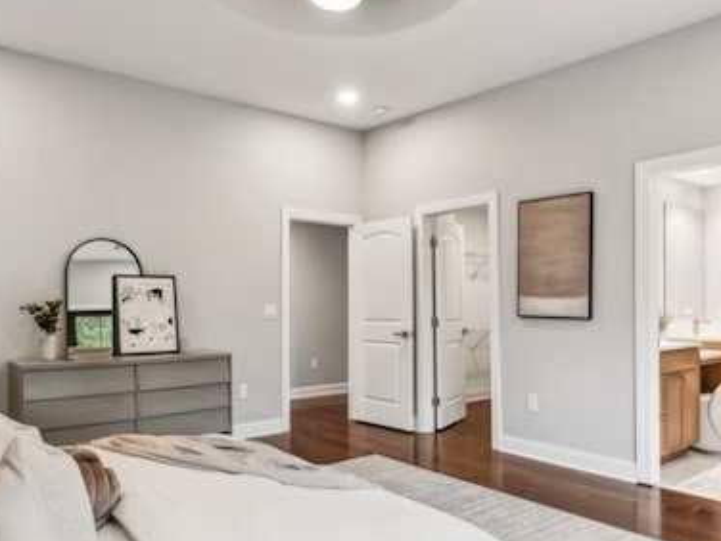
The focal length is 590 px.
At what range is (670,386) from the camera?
426 centimetres

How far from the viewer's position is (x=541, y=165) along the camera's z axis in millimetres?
4564

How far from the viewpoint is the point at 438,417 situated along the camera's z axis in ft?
17.9

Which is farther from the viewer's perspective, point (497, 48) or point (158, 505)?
point (497, 48)

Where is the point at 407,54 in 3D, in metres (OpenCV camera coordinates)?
(0.32, -1.49, 4.19)

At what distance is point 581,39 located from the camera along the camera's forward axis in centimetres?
396

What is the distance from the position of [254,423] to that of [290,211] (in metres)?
1.94

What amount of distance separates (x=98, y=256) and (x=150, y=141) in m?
1.02

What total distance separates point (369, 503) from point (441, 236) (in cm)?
398

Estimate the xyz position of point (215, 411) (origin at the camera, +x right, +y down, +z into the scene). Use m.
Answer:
(-1.09, 1.07, 4.41)

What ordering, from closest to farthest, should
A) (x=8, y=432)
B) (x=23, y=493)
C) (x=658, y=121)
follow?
(x=23, y=493) → (x=8, y=432) → (x=658, y=121)

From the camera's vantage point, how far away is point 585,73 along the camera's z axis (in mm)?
4299

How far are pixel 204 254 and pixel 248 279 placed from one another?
0.46 meters

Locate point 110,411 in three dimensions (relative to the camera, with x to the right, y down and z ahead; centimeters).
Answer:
(-168, 95, 392)

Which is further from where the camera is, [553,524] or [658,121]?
[658,121]

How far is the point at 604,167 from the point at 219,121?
3116 millimetres

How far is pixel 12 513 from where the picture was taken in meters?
1.35

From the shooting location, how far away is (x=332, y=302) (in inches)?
309

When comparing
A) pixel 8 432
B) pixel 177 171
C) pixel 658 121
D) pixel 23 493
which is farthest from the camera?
pixel 177 171

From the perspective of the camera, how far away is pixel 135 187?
4644 millimetres

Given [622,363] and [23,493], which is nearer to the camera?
[23,493]

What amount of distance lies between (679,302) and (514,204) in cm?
240

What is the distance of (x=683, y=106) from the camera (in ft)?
12.4
